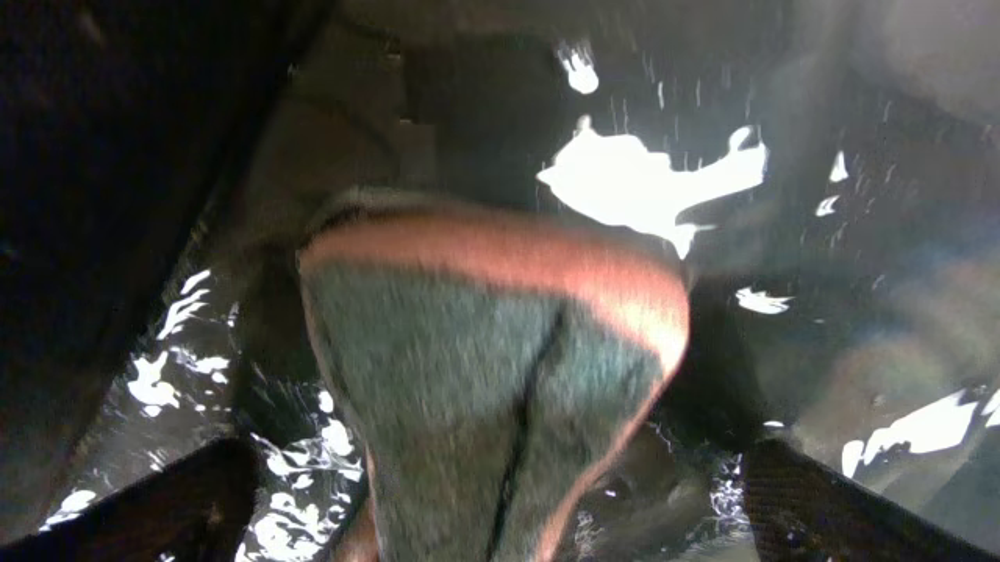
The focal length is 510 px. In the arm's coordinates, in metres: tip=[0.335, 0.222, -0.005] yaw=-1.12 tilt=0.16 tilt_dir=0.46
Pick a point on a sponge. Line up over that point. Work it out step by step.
Sponge: at (492, 391)
Going straight down, the gripper lands at: (497, 461)
Offset right in the image ≈ -0.001 m
Offset up in the image ≈ 0.021 m
Image right, in the arm's axes = (cos(yaw), sin(yaw)) = (cos(-1.12), sin(-1.12)) = (0.436, -0.900)
Image up, in the arm's axes = (-sin(yaw), cos(yaw)) = (0.900, 0.436)
Move = offset right * image right + offset up * image up = -0.001 * (0.436, -0.900) + 0.021 * (0.900, 0.436) = (0.018, 0.010) m
New position = tip + move = (0.335, 0.222) + (0.018, 0.010) = (0.353, 0.232) m
Distance to move = sqrt(0.018^2 + 0.010^2) = 0.021 m
Already lined up (within 0.02 m)? 0.021 >= 0.02, so no
